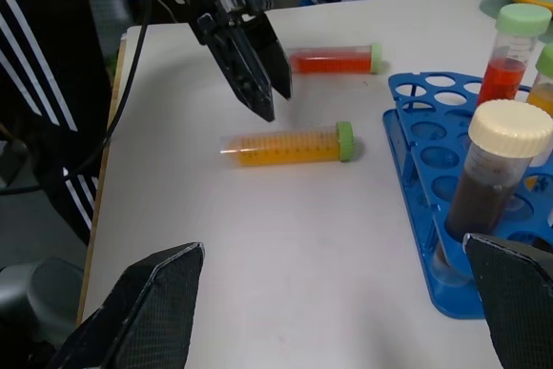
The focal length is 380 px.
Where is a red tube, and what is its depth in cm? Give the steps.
Location: (335, 61)
Edge pixels: (336, 48), (336, 73)
Apparent span = 73 - 48 = 25 px
True span ≈ 3.0 cm
Distance from the camera = focal length * true span / apparent span = 380 * 3.0 / 25 = 45.6 cm
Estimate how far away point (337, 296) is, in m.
0.245
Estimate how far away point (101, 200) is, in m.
0.326
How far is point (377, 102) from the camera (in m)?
0.410
